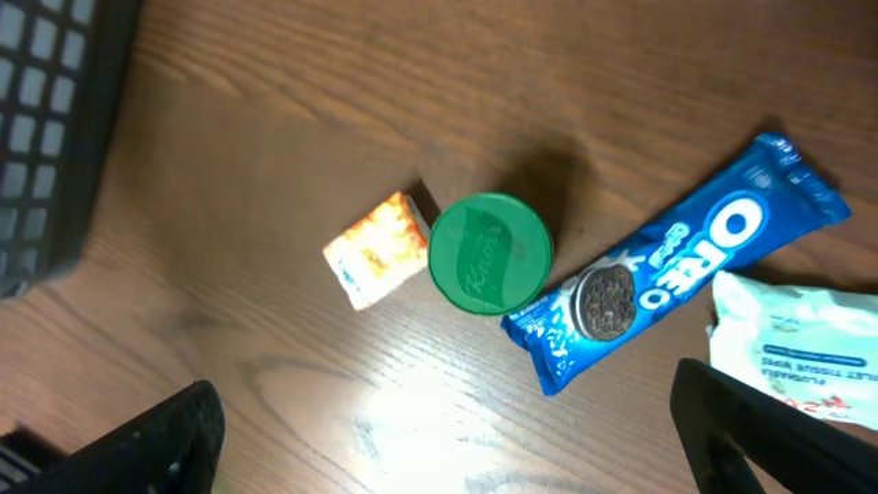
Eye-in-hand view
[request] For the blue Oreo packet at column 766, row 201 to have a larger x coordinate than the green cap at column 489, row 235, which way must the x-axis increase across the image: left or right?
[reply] Right.
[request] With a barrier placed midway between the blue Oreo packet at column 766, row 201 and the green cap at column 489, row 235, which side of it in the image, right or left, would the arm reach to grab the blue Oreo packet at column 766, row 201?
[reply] Right.
